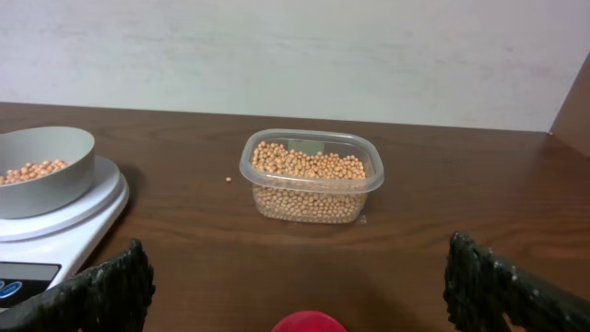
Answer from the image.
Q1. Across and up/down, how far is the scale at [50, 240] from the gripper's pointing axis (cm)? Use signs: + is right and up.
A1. [-23.0, -11.0]

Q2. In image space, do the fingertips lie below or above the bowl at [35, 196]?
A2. below

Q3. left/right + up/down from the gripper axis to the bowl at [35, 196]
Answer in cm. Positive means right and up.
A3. [-22.8, -6.4]

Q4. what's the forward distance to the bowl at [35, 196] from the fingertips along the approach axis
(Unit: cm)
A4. 15.3

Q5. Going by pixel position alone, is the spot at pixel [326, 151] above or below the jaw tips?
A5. above

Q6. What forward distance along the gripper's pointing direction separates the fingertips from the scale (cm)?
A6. 15.1

